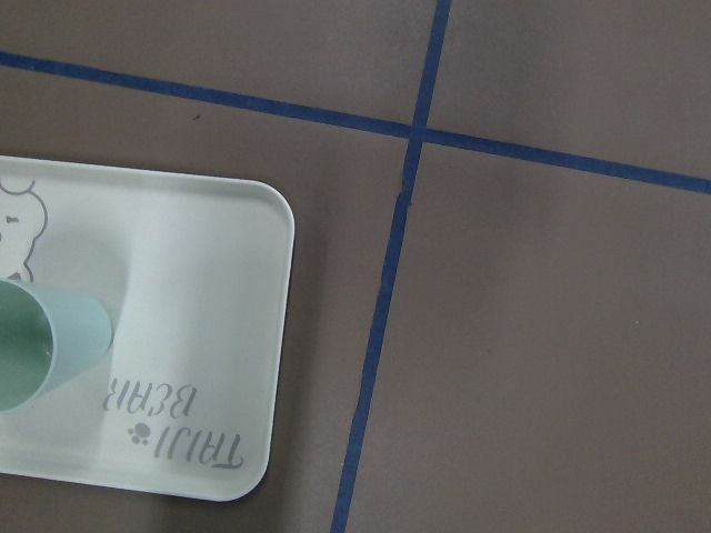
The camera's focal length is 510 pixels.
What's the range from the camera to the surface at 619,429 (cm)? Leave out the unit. 35.9
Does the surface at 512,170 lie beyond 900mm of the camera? no
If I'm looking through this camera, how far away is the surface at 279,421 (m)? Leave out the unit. 0.365
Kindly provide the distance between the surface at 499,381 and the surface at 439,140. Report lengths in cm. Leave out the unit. 17.7
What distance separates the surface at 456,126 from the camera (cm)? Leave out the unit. 36.9
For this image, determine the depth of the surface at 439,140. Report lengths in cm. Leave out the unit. 36.9
